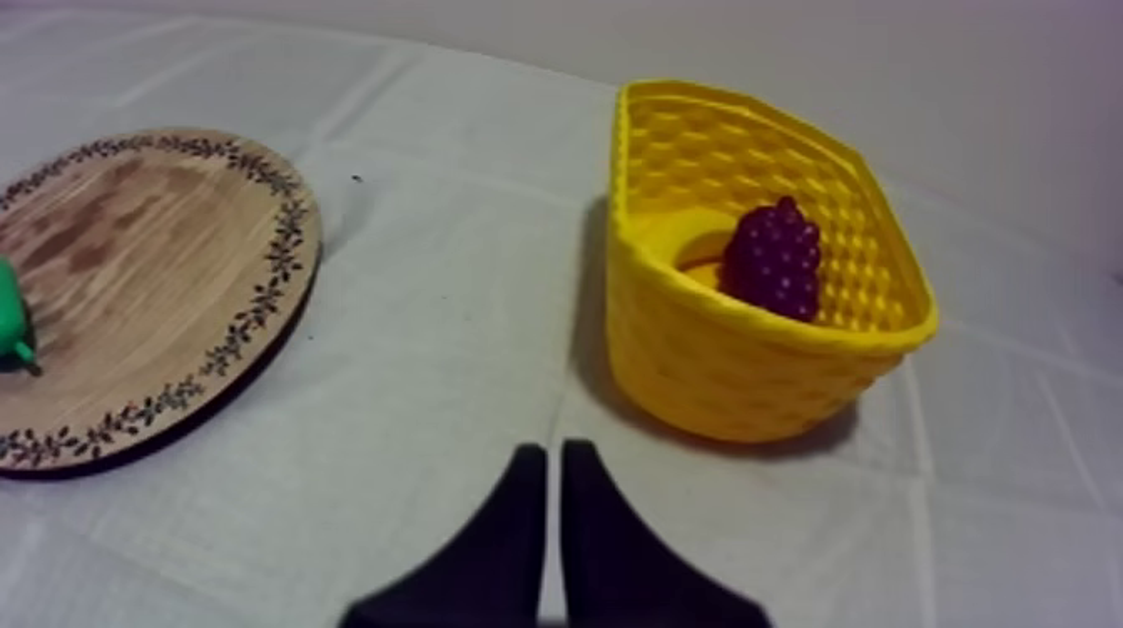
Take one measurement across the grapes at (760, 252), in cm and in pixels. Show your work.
Physical span ≈ 6.0 cm
Edge pixels: (725, 247), (819, 262)
Apparent span = sqrt((819 - 725)^2 + (262 - 247)^2) = 95 px
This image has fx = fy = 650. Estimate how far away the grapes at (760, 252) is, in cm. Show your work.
Depth = focal length * physical span / apparent span = 650 * 6.0 / 95 = 41.1 cm
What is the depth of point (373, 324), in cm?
34.2
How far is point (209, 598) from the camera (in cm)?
21.9
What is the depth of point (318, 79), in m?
0.516
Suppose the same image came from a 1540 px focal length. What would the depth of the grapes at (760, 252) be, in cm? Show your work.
Depth = focal length * physical span / apparent span = 1540 * 6.0 / 95 = 97.3 cm
